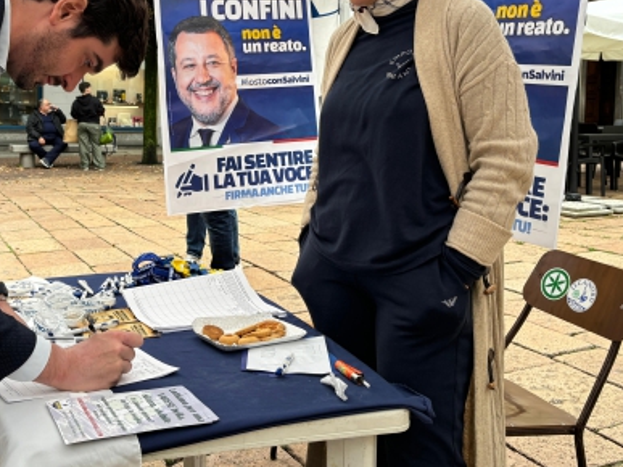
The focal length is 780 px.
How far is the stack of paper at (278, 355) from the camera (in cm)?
164.0
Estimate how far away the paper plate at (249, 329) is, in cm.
182.0
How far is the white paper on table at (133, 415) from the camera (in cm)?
132.3
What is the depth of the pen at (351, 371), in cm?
151.0
